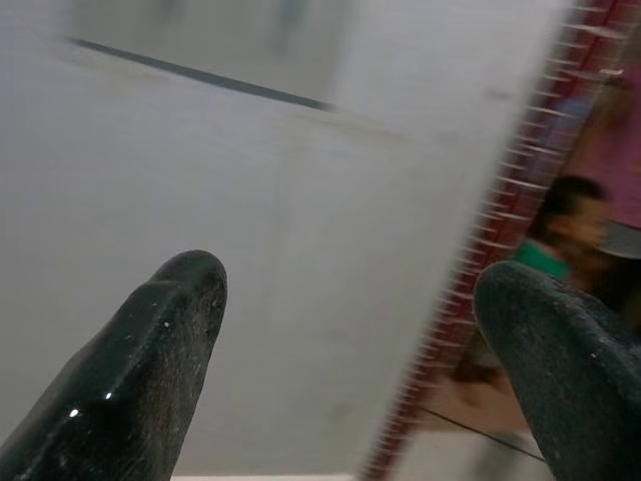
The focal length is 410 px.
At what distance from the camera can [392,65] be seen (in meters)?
0.57

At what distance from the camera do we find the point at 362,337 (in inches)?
31.41

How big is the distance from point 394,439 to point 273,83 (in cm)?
77.8

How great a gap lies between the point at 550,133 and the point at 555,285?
26.46 inches

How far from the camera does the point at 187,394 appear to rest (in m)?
0.08

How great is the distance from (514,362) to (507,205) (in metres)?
0.68

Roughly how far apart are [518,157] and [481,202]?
93 mm

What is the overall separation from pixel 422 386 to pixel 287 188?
515mm

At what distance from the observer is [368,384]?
2.791 ft

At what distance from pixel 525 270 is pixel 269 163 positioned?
0.54 m

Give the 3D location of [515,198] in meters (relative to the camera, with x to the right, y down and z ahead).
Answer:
(0.323, -0.069, 0.691)

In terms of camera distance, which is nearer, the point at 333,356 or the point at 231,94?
the point at 231,94

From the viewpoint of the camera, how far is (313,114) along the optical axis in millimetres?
582

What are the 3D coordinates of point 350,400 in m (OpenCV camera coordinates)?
(0.052, 0.340, 0.861)

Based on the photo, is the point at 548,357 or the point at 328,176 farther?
the point at 328,176

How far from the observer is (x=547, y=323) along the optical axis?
7.6 cm

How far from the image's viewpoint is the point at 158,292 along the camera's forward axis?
0.246 feet

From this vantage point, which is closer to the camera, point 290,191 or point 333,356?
point 290,191

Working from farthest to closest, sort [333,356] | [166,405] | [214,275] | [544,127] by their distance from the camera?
[333,356] > [544,127] > [214,275] > [166,405]

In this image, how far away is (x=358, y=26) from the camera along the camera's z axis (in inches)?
21.12

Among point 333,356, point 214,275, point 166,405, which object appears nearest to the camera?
point 166,405

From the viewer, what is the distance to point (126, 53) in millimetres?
515

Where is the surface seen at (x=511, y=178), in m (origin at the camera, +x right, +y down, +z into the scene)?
(0.312, -0.102, 0.681)
